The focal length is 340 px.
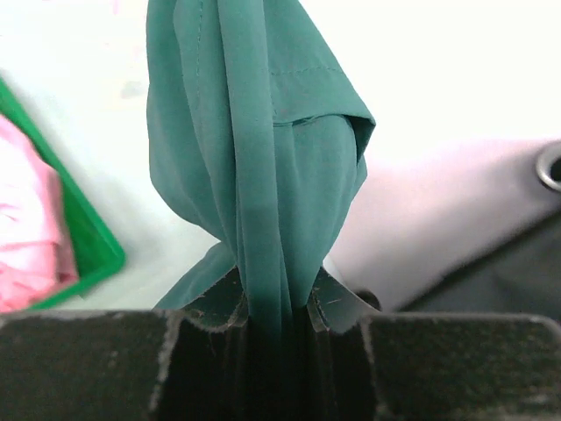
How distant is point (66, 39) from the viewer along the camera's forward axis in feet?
1.834

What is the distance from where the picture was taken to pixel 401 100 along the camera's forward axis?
49.9 centimetres

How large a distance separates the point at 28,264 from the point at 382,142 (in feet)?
1.556

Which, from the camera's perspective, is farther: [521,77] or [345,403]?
[521,77]

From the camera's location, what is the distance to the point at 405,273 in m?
0.555

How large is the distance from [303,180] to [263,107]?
0.026 m

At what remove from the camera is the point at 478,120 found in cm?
43.6

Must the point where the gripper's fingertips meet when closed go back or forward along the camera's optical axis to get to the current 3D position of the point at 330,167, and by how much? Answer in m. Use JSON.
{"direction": "back", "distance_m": 0.040}

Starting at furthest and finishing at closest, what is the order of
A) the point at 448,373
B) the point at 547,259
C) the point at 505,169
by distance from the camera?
1. the point at 505,169
2. the point at 547,259
3. the point at 448,373

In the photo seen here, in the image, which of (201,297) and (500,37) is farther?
(500,37)

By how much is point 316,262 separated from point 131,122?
1.849 feet

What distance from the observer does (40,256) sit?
0.331 m

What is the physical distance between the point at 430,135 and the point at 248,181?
463 mm

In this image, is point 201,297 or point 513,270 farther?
point 513,270

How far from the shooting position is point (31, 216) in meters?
0.330

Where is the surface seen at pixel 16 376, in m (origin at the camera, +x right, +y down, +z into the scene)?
(-0.025, 0.016, 0.032)

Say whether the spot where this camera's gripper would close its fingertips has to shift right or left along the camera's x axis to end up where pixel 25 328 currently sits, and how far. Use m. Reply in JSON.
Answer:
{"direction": "left", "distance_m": 0.025}

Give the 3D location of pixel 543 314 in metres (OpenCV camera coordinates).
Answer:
(0.273, 0.113, 0.361)

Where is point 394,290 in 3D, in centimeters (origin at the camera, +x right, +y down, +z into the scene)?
(18.1, 13.9, 57.7)

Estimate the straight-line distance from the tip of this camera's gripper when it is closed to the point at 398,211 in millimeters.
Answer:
429

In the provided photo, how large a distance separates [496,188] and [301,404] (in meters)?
0.446

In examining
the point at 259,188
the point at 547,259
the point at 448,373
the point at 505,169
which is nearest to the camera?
the point at 448,373

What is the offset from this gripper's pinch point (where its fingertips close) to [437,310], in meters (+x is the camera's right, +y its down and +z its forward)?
(0.181, 0.104, 0.256)

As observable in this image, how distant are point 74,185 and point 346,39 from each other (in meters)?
0.437

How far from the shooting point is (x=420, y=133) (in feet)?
1.609

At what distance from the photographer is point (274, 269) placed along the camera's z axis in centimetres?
8.1

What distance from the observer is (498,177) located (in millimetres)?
434
